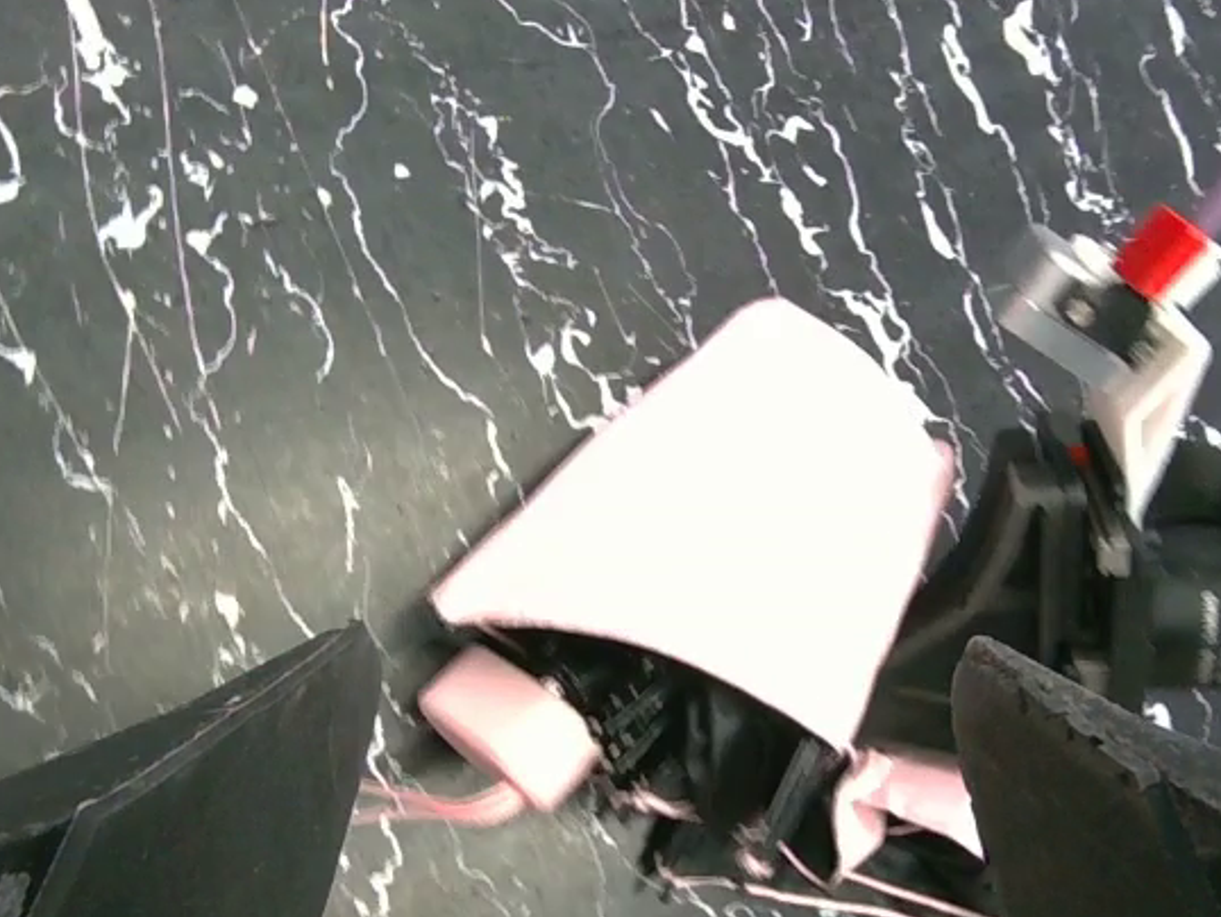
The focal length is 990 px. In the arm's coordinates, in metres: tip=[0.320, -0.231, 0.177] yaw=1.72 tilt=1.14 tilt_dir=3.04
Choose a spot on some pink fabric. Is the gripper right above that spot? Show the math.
Pink fabric: at (720, 536)
Where the gripper would land: (402, 681)
Gap right in the image ≈ 0.063 m
Gap up in the image ≈ 0.037 m
Image right, in the arm's axes = (cos(yaw), sin(yaw)) = (cos(1.72), sin(1.72)) = (-0.149, 0.989)
Image up, in the arm's axes = (-sin(yaw), cos(yaw)) = (-0.989, -0.149)
Move = gap right * image right + gap up * image up = 0.063 * (-0.149, 0.989) + 0.037 * (-0.989, -0.149) = (-0.046, 0.057) m
Target = tip + move = (0.320, -0.231) + (-0.046, 0.057) = (0.274, -0.174) m
Distance to move = sqrt((-0.046)^2 + 0.057^2) = 0.073 m
Lined up (within 0.02 m)? 0.073 >= 0.02, so no
